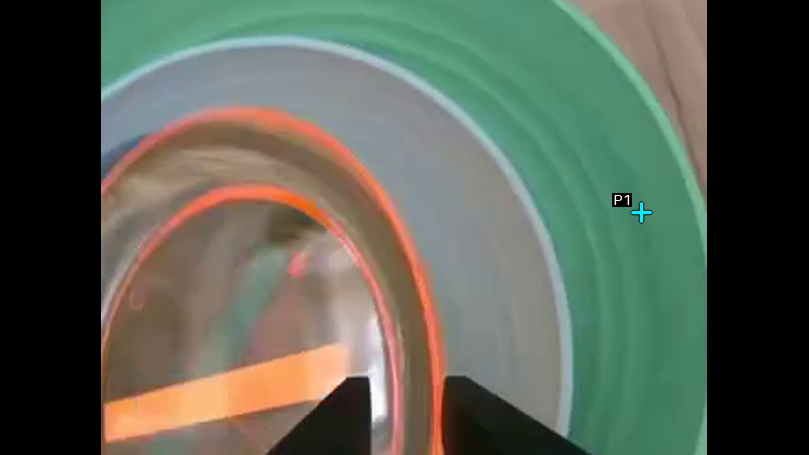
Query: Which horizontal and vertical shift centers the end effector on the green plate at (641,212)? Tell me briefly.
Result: Shift it 6.9 cm to the right and 2.5 cm up.
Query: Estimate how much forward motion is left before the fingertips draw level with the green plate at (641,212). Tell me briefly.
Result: 6.5 cm more.
